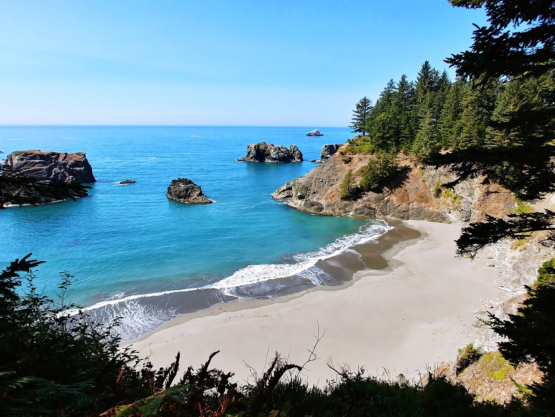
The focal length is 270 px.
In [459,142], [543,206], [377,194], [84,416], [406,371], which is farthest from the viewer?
[377,194]

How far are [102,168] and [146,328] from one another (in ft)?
254

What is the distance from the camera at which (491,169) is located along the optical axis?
232 inches

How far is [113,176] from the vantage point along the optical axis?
6850 centimetres

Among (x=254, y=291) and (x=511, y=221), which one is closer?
(x=511, y=221)

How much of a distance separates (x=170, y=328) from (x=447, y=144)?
39260mm

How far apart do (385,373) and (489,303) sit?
10055 mm

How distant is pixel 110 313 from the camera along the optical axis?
18.6 m

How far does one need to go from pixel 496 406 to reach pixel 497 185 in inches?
1247

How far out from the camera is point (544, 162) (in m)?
5.49

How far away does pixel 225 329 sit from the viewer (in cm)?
1644

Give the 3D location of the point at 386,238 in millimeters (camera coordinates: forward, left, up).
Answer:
(31875, -12667, -3444)

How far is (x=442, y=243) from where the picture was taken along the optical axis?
95.9 ft

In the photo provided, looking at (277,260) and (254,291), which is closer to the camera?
(254,291)

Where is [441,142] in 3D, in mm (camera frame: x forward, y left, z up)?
(37656, -22530, 8969)

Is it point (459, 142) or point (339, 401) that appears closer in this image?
point (339, 401)

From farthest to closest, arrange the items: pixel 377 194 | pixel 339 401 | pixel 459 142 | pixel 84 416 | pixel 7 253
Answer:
pixel 377 194 > pixel 459 142 > pixel 7 253 > pixel 339 401 > pixel 84 416

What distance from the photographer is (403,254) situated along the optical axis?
27.0m

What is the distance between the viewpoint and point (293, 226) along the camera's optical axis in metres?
37.0

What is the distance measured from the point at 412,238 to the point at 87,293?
31714 mm

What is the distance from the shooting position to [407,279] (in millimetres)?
22016

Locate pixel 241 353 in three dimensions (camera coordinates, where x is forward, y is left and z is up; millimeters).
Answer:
(14570, 1887, -7687)

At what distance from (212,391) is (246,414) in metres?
1.44
